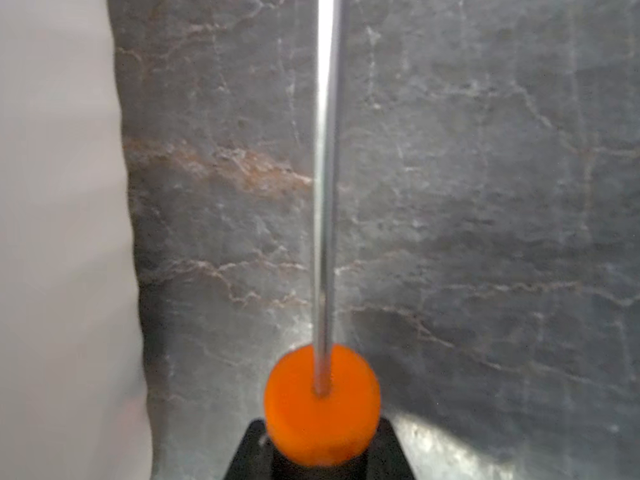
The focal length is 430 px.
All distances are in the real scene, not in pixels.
1. Length of the straight line joining pixel column 600, row 363 and pixel column 310, row 112? A rough figure will do. Use a full sentence.
Pixel column 600, row 363 and pixel column 310, row 112 sit about 9 cm from each other.
2. How far from the camera would you say pixel column 527, row 289 is? A rough figure will do. Use a full sentence.
Pixel column 527, row 289 lies at roughly 10 cm from the camera.
3. Give the depth of pixel column 349, row 107 relative to the camera. A rough figure will do. Use a full sentence.
The image puts pixel column 349, row 107 at a depth of 11 cm.
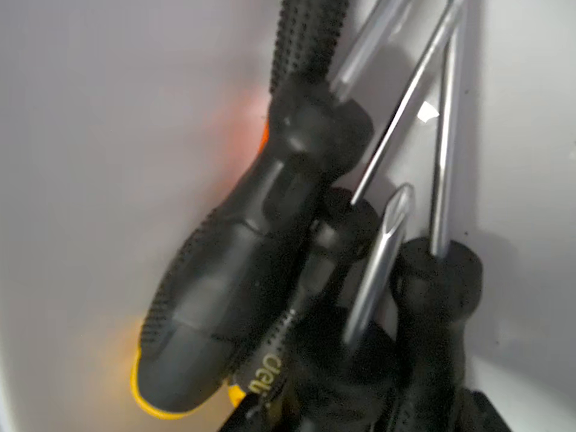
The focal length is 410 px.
4. Length of the straight line joining the screwdrivers at column 322, row 223 and pixel column 270, row 21? A rough figure will do. Use a full sentence.
The screwdrivers at column 322, row 223 and pixel column 270, row 21 sit about 4 cm from each other.
5. How far from the camera would you say the screwdrivers at column 322, row 223 is? A rough figure will do. Use a full sentence.
The screwdrivers at column 322, row 223 lie at roughly 9 cm from the camera.
6. Give the depth of pixel column 431, row 157 relative to the camera. A rough figure will do. Use a full sentence.
The image puts pixel column 431, row 157 at a depth of 9 cm.
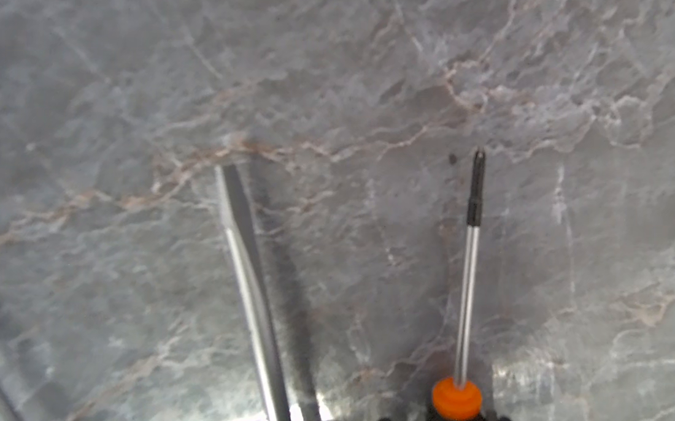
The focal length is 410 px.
7. Length of the straight line joining pixel column 413, row 419 and the flat-blade screwdriver at column 256, row 312? A rough figure will do. Use a full sentence.
Pixel column 413, row 419 and the flat-blade screwdriver at column 256, row 312 sit about 4 cm from each other.
8. How far from the camera would you say the flat-blade screwdriver at column 256, row 312 is? A rough figure will do. Use a full sentence.
The flat-blade screwdriver at column 256, row 312 lies at roughly 10 cm from the camera.
9. Give the depth of pixel column 407, row 227 relative to the camera. A rough figure will do. Use a full sentence.
The image puts pixel column 407, row 227 at a depth of 9 cm.
